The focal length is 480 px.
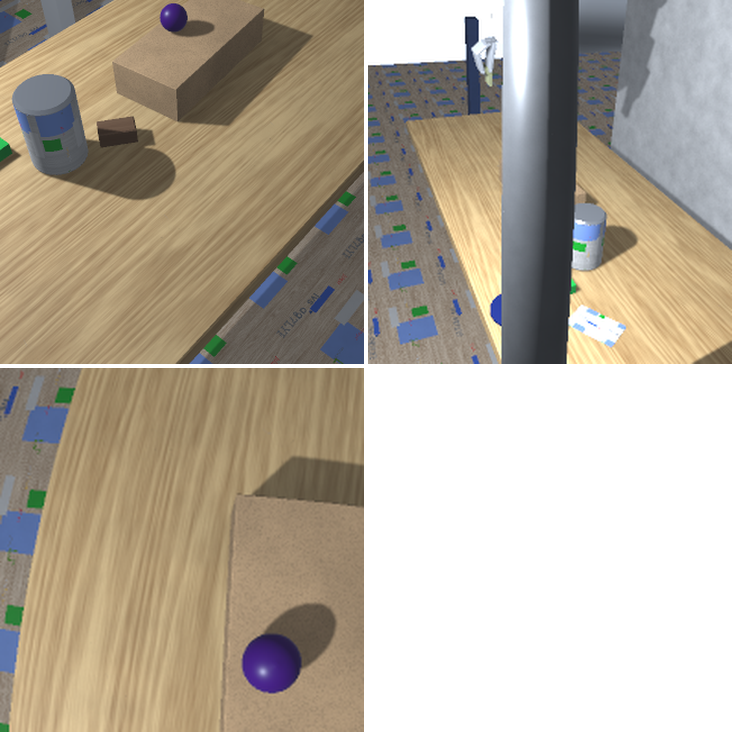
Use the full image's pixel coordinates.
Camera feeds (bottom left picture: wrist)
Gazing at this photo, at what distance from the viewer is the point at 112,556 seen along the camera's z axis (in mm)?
402

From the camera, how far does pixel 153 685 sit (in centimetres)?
38.2

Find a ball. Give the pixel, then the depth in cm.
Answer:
(271, 662), 28.7 cm

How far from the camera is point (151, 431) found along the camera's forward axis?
421 millimetres

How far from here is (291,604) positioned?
0.33 meters

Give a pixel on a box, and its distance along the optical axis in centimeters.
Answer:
(333, 626), 32.9 centimeters
